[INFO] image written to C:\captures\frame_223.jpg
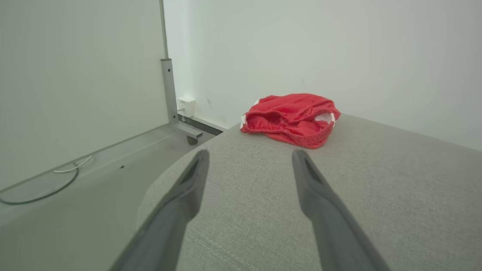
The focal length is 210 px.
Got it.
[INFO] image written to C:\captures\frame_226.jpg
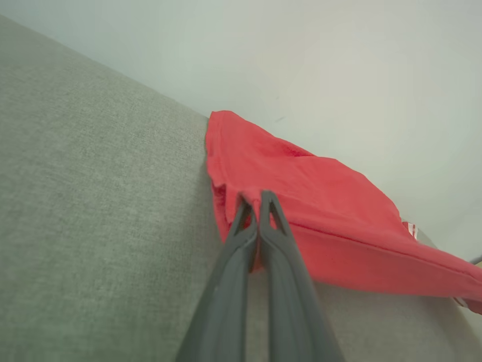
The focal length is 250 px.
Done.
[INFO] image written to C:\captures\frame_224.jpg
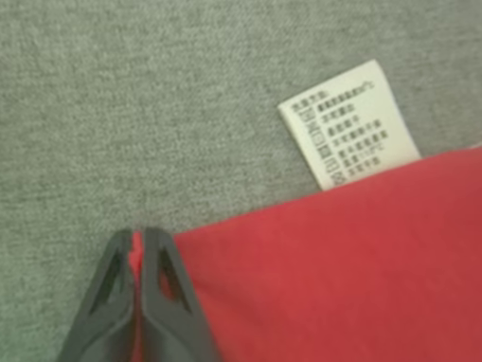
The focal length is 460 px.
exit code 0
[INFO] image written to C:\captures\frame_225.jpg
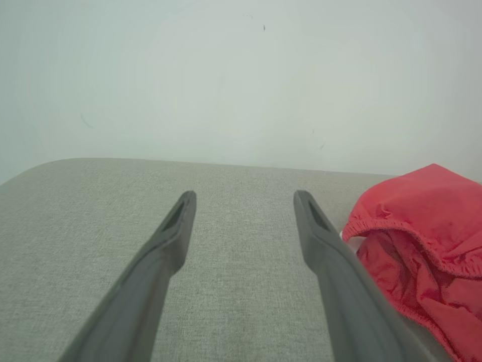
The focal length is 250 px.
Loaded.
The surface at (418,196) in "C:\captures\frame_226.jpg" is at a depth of 69 centimeters.
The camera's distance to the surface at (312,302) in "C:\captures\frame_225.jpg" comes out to 20 centimeters.
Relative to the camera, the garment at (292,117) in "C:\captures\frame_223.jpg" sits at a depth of 42 centimeters.
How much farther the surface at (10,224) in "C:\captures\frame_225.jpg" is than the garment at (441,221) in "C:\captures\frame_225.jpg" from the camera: 5 centimeters.
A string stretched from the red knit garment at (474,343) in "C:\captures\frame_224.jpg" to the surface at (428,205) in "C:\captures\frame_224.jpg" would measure 3 centimeters.
